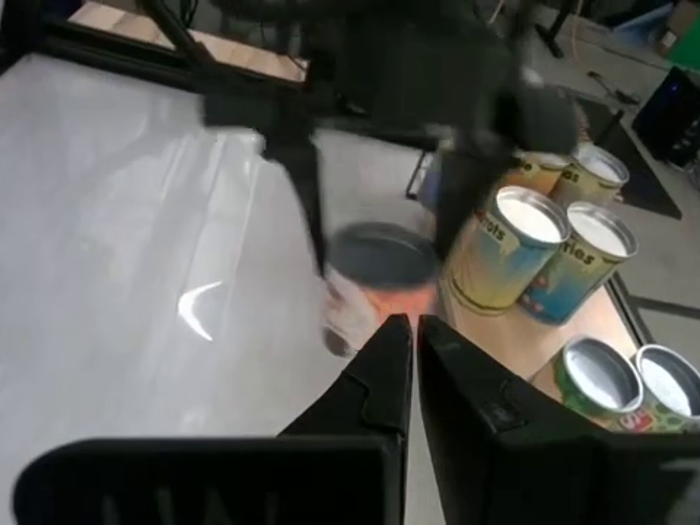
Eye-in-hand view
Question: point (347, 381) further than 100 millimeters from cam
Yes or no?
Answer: no

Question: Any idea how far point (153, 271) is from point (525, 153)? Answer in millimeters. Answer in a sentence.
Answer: The actual distance between point (153, 271) and point (525, 153) is close to 328 millimeters.

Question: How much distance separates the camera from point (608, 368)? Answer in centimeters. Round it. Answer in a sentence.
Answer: In this image, the depth of point (608, 368) is roughly 35 centimeters.

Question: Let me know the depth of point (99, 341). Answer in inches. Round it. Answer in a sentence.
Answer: From the viewpoint of this photo, point (99, 341) is 14 inches away.

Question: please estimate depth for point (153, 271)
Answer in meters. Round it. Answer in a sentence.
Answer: Point (153, 271) sits 0.43 meters from the camera.

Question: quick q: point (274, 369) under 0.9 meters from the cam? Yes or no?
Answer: yes

